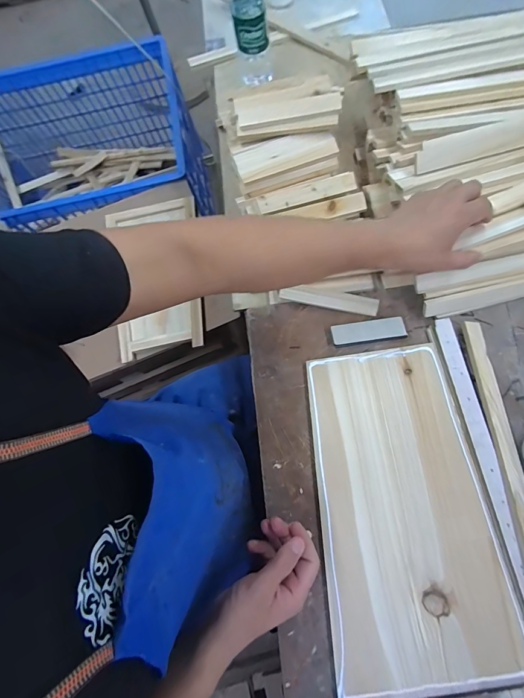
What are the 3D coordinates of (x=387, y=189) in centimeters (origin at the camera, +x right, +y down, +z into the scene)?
(21.2, -25.6, 54.1)

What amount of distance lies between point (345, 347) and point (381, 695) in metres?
0.44

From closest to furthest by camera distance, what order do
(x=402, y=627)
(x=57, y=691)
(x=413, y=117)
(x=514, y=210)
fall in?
(x=57, y=691)
(x=402, y=627)
(x=514, y=210)
(x=413, y=117)

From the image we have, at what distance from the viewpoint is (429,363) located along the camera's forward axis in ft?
1.56

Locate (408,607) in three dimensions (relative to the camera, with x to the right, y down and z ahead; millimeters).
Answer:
(185, 321, 382)

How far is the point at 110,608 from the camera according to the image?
0.25 metres

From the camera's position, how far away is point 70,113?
58.85 inches

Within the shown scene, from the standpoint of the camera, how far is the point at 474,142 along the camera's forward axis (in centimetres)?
45.7

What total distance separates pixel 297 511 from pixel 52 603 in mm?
303

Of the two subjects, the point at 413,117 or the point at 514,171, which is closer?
the point at 514,171

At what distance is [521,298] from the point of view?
1.617 feet

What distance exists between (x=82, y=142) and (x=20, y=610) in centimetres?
183.7

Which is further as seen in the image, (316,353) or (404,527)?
(316,353)

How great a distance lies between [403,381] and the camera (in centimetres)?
48.0

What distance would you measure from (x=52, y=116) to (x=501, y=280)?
174.0 cm

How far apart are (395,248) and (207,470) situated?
32.1 centimetres

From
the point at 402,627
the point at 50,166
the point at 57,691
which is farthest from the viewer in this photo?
the point at 50,166

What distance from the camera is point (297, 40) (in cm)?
75.5

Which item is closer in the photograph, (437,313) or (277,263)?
(277,263)

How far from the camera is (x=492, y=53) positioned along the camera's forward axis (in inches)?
20.88

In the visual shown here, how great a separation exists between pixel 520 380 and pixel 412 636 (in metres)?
0.37

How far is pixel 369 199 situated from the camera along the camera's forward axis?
557 mm

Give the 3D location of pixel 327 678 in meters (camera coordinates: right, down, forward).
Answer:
(0.084, 0.405, 0.387)
